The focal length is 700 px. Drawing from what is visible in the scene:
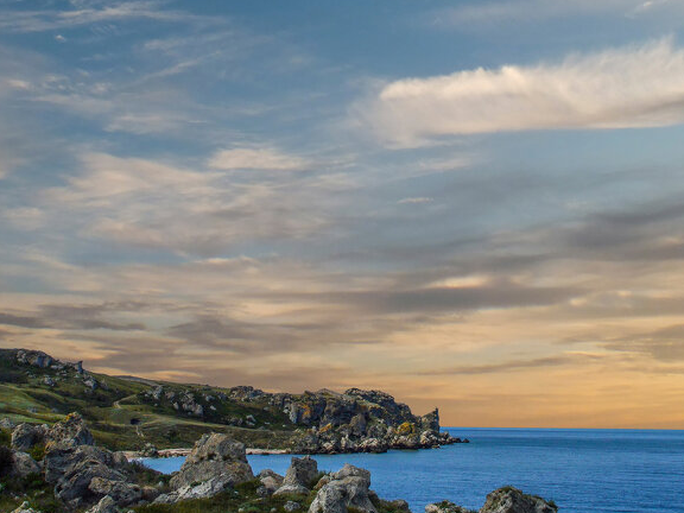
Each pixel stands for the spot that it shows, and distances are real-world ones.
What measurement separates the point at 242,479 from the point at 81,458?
48.5 feet

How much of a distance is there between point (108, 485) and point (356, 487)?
68.4ft

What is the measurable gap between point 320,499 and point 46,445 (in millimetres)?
28708

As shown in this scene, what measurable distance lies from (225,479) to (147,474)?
13009mm

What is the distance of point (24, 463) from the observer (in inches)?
2429

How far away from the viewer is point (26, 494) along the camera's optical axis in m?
58.3

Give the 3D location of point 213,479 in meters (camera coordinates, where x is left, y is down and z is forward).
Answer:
(11.51, 20.00, 61.97)

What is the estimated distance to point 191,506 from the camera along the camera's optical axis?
54.2 m

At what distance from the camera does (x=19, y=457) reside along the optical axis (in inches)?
2442

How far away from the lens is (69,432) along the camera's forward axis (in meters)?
68.5

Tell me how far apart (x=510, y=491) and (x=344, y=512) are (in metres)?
13.5

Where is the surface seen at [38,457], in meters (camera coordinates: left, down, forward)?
(29.16, 19.53, 66.56)

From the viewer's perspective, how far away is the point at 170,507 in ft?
173

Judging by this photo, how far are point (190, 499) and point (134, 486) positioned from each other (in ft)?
20.7

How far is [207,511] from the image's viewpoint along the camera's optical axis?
53549 mm

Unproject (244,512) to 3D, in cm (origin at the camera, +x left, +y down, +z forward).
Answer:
(756, 1980, 5351)

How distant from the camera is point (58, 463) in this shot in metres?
62.4

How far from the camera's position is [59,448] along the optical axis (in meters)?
63.5
